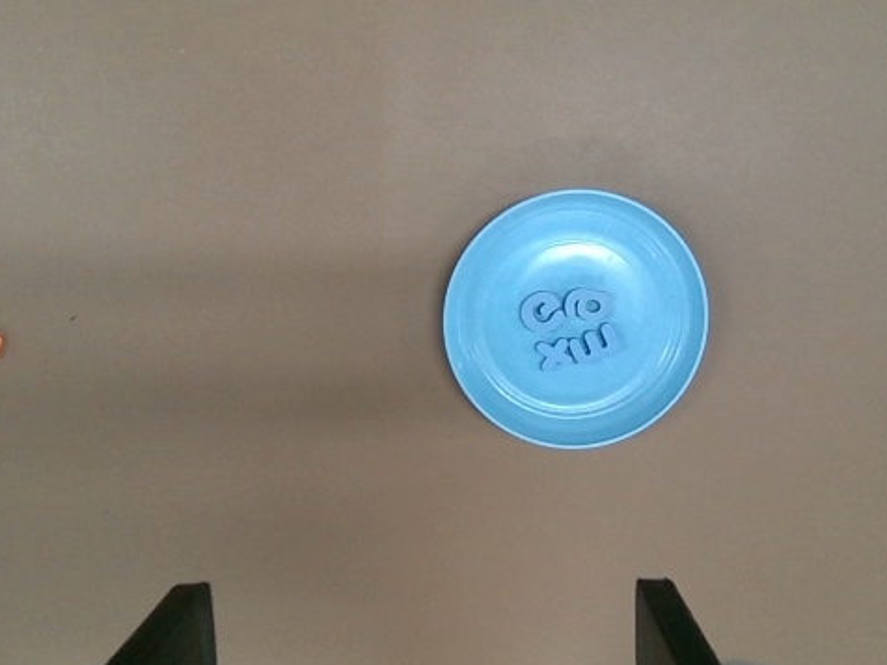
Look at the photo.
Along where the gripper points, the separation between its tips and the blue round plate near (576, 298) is 15.5 in.
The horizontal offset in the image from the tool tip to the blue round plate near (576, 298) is 3.7 in right.
